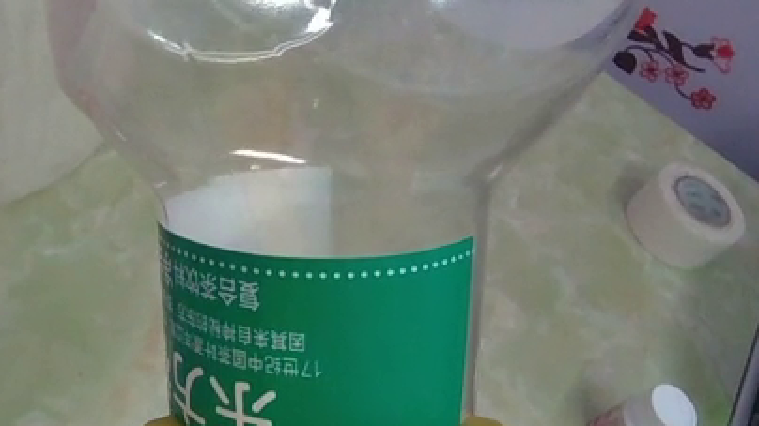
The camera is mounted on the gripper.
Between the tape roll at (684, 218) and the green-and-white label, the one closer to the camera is the green-and-white label.
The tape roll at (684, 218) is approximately 6 cm in width.
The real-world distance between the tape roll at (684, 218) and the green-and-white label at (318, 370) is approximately 47 cm.
